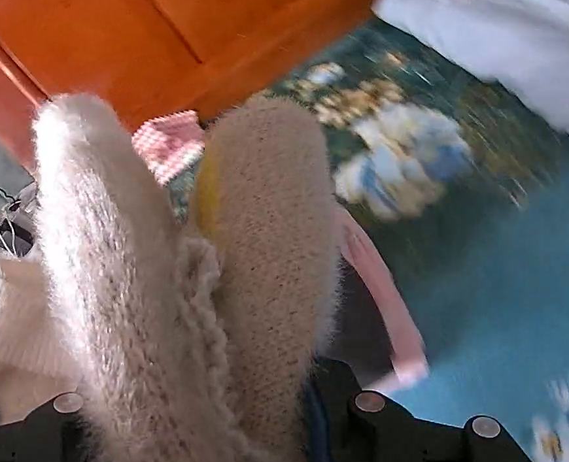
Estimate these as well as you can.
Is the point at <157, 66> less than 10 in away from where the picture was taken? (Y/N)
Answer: N
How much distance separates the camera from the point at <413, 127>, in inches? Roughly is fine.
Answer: Approximately 21 in
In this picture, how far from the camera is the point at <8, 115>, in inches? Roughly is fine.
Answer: Approximately 24 in
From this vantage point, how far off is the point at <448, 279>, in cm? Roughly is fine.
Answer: Approximately 40 cm
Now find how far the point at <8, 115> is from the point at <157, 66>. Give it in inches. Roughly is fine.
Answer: Approximately 12 in
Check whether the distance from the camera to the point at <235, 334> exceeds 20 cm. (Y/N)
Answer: N
